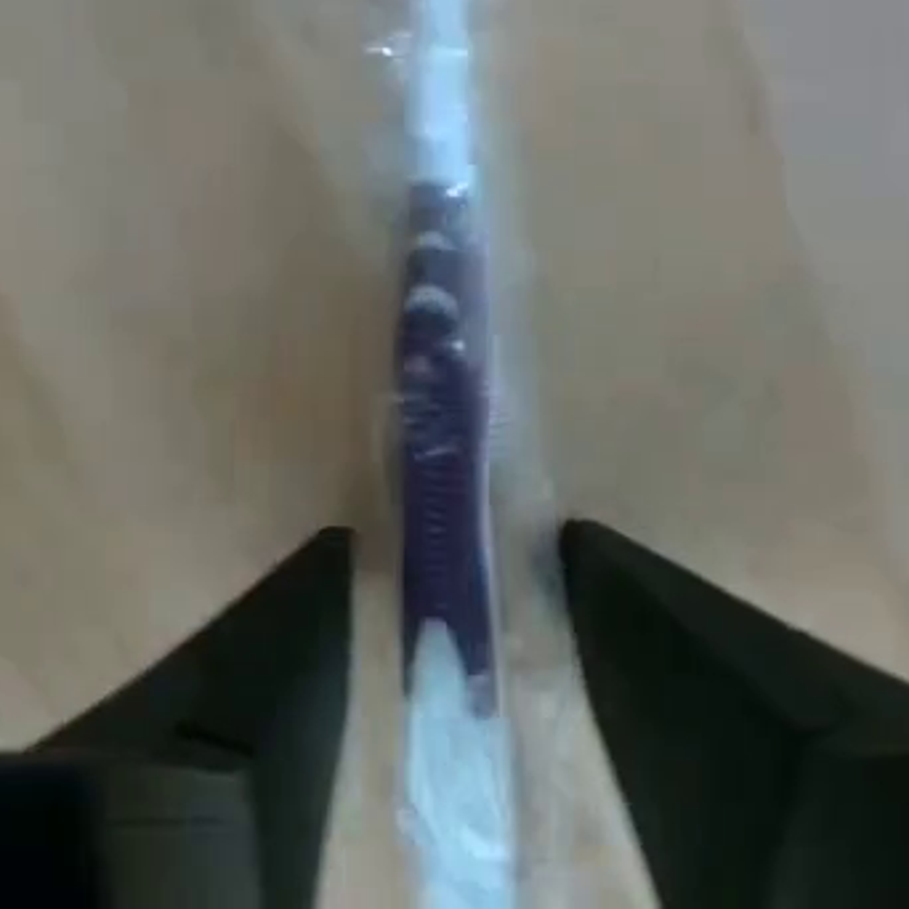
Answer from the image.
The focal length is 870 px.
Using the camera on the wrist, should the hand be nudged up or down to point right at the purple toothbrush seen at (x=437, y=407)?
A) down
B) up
B
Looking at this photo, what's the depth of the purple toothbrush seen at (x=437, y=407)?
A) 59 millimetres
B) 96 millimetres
B
